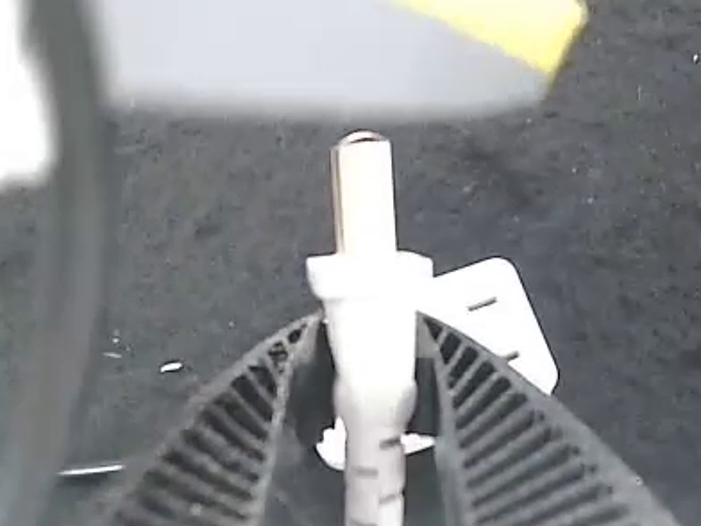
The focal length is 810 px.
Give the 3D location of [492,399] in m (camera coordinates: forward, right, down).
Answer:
(0.106, 0.019, 0.018)

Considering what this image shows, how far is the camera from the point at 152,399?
7.08 inches

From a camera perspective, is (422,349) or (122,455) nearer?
(422,349)

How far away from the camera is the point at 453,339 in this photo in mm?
120

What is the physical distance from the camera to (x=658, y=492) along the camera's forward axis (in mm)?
167

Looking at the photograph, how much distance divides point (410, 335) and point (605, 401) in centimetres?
7.5

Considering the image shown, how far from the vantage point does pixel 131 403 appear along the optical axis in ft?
0.590

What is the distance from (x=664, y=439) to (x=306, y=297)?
0.276 feet

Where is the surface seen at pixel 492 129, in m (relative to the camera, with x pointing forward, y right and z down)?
(0.199, 0.035, -0.033)

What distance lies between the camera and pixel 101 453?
176 millimetres

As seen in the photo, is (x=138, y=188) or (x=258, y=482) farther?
(x=138, y=188)

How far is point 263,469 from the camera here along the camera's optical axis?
9.4 cm

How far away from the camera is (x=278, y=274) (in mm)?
188

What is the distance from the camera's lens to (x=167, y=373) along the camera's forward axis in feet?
0.596

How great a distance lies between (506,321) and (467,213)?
36 mm

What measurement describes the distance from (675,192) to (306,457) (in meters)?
0.127

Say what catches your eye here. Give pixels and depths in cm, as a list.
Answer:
- outlet socket (506, 319): 16.4 cm
